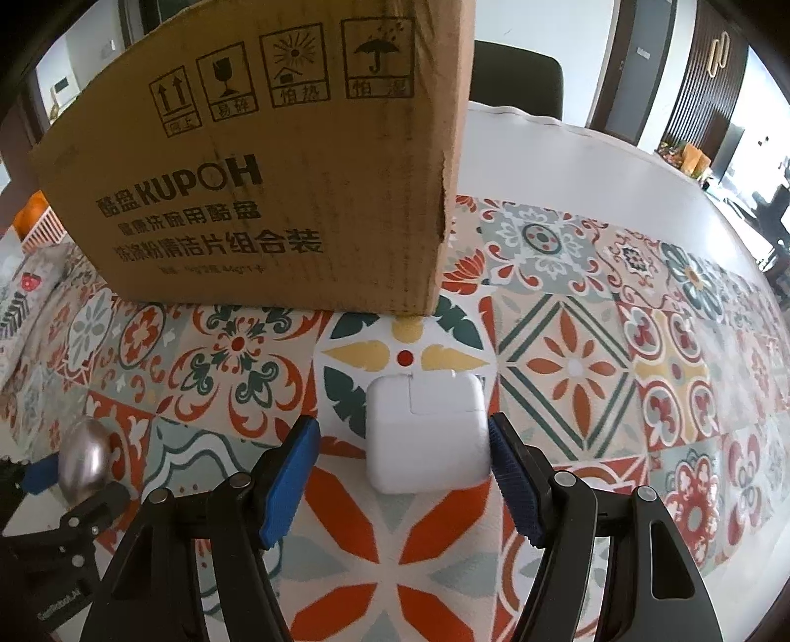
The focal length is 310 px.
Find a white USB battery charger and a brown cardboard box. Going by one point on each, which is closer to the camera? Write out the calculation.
White USB battery charger: pixel (426, 426), depth ~ 10.2 cm
Brown cardboard box: pixel (270, 152), depth ~ 7.4 cm
Comparison: 7.4 < 10.2
Closer: brown cardboard box
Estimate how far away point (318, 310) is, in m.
0.160
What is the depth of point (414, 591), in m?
0.093
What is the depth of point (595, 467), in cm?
11.6
